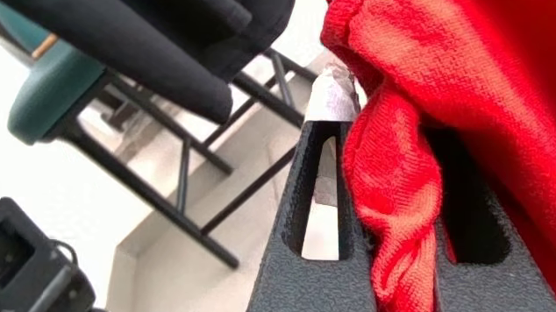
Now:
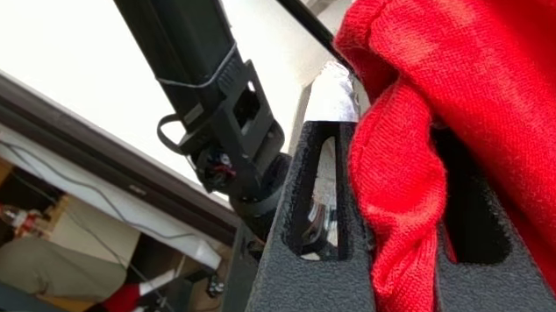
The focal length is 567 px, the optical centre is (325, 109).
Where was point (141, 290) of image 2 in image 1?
out of view
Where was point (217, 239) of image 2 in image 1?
out of view
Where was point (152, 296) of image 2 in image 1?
out of view
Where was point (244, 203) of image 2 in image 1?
out of view
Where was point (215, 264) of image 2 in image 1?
out of view
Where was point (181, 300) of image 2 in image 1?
out of view
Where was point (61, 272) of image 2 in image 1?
out of view
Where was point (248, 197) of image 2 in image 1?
out of view
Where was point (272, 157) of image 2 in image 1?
out of view
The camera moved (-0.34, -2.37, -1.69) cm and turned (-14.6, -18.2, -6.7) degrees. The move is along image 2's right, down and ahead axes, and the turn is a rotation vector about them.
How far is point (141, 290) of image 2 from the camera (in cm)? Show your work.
Match in image 1: out of view, so can't triangulate
Estimated depth ≈ 184.7 cm
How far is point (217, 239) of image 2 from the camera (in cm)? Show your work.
Match in image 1: out of view, so can't triangulate
Estimated depth ≈ 163.8 cm
